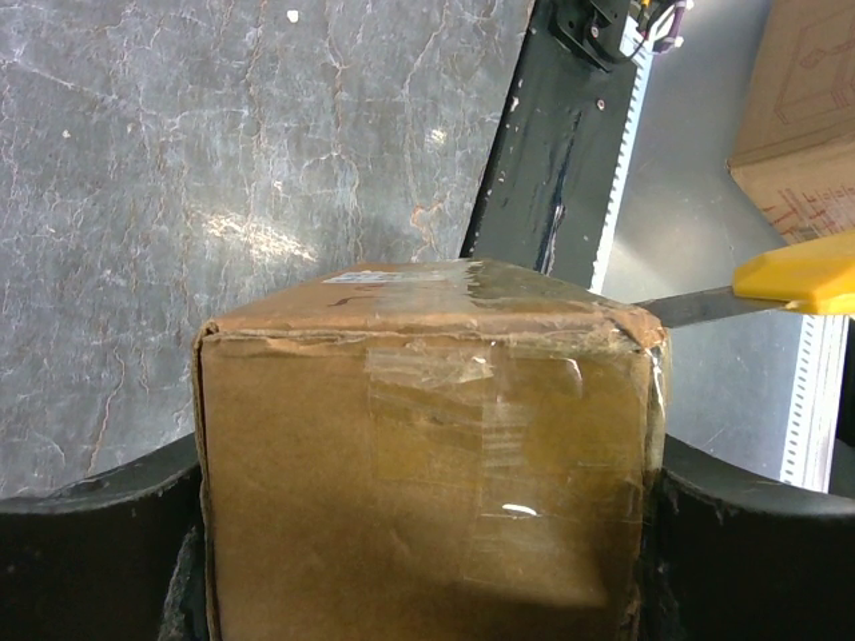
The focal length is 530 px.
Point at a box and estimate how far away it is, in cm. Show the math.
Location: (432, 437)
Opposite edges: (201, 451), (660, 451)
Span in the image = 660 − 201 = 459 px
Actual span ≈ 7.0 cm
Depth = focal length × actual span / span in the image = 530 × 7.0 / 459 = 8.1 cm
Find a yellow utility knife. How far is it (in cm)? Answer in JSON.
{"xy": [808, 277], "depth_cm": 7.0}
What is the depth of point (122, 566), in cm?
6.4
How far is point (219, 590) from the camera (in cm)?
8.0
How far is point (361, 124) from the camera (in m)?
0.314
